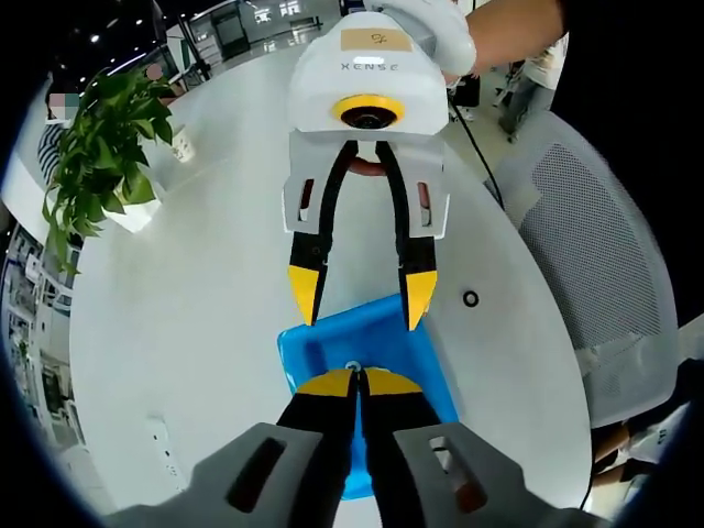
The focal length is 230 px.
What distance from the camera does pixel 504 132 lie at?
1437mm

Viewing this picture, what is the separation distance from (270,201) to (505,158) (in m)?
0.354

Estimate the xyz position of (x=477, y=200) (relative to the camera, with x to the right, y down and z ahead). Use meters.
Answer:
(0.172, -0.090, 0.288)

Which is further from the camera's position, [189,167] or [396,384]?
[189,167]

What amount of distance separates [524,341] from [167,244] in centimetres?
55.0

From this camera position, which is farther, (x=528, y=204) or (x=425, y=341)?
(x=528, y=204)

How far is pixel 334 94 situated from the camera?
66 millimetres

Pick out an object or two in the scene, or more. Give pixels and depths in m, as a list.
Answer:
- container [380, 331]: 0.228 m
- lone washer [472, 298]: 0.235 m

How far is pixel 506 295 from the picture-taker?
0.231 m

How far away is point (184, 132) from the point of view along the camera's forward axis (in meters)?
0.362

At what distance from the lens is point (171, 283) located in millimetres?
276

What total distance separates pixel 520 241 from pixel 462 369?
0.187 m

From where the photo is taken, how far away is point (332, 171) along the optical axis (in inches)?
5.19

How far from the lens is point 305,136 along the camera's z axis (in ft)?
0.411

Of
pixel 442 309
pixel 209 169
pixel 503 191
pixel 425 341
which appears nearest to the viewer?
pixel 425 341

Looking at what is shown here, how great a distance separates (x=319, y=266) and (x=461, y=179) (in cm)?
27.3

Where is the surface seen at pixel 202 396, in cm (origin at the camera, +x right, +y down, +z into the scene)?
(-19.1, 16.5, 20.6)

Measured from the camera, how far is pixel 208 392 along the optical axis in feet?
0.685
